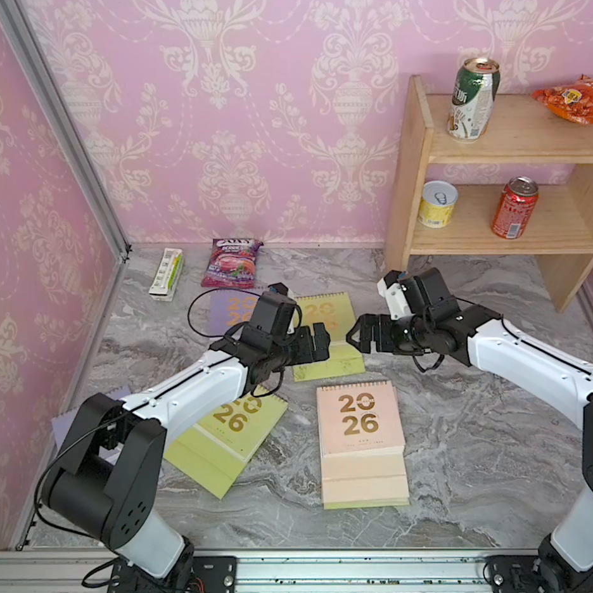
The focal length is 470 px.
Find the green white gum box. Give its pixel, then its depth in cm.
(165, 282), 109.5 cm
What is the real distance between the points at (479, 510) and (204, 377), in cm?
56.3
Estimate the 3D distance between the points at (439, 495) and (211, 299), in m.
0.646
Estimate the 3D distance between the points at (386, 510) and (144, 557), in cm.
41.8
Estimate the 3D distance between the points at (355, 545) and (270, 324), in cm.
41.3
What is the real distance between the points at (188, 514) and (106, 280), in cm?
65.5
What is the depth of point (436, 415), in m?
0.937
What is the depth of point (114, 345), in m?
1.041
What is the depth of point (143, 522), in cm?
49.3
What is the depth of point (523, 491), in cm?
84.7
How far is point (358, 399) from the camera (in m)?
0.911
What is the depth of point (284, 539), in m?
0.798
